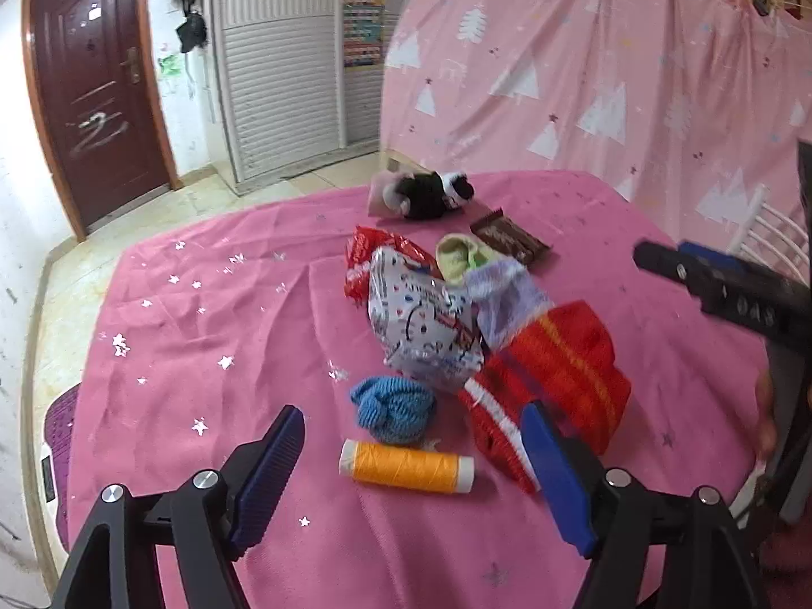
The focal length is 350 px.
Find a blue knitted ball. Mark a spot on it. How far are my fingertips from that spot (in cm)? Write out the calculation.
Where the fingertips would meet: pixel (409, 410), depth ≈ 13.1 cm
Blue knitted ball: pixel (393, 405), depth ≈ 14.8 cm
Forward = object depth - fingertip depth = 14.8 - 13.1 = 1.7 cm
Right of the fingertips ≈ -0.7 cm
Down from the fingertips ≈ 0.2 cm
Straight-line distance = √(forward² + right² + down²) = √(1.7² + (-0.7)² + 0.2²) = 1.8 cm
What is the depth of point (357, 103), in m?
1.989
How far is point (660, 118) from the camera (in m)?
0.753
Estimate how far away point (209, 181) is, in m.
2.016
